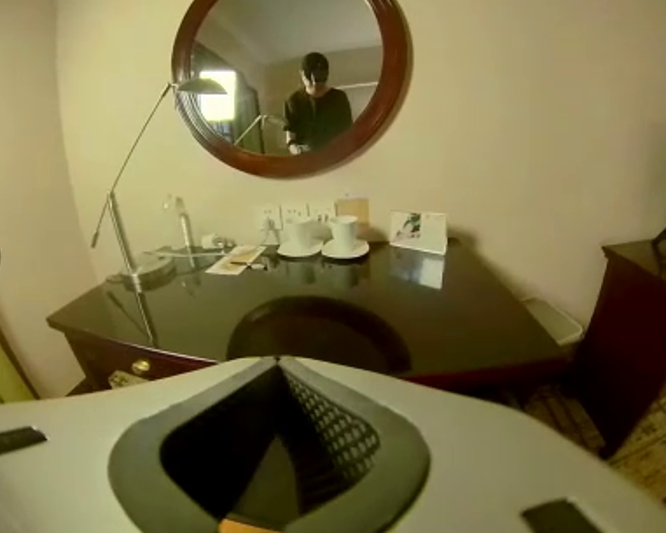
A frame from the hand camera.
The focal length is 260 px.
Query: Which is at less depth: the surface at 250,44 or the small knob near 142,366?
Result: small knob near 142,366
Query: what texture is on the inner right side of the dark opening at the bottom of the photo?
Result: a grid of small raised bumps or holes
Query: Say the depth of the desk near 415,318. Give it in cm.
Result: 51.3
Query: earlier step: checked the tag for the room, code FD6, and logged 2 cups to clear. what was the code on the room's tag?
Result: the room's tag code was FD6.
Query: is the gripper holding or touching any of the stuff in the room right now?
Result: no, it doesn't look like it's holding or touching anything.
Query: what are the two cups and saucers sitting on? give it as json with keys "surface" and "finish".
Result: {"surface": "dark wooden desk", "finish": "glossy"}
